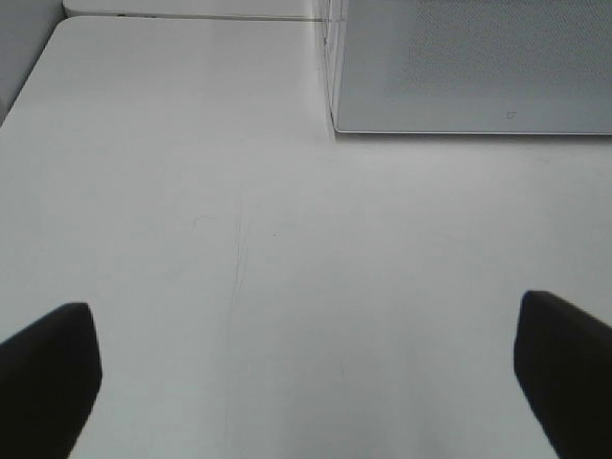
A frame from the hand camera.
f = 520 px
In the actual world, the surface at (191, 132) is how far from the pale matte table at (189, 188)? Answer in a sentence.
I get 8.2 cm.
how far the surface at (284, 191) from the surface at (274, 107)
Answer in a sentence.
My estimate is 13.0 cm.
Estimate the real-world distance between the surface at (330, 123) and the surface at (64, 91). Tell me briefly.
Around 30.1 cm.
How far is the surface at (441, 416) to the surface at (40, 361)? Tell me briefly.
31.3 cm
